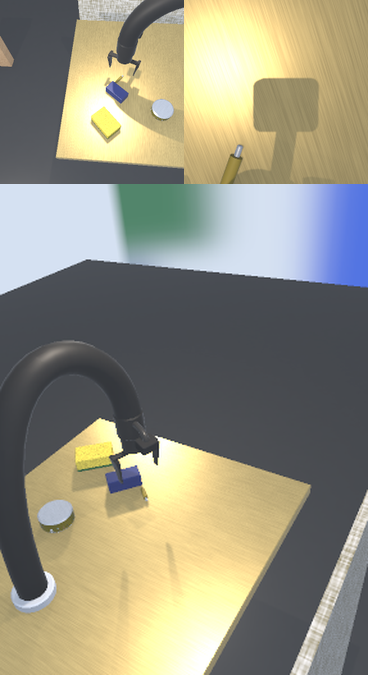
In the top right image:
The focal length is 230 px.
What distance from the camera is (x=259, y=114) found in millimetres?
208

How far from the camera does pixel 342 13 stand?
0.215 m

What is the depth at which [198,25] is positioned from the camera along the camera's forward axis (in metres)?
0.199

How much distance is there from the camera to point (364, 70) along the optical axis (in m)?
0.219

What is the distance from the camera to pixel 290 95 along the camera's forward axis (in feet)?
0.694
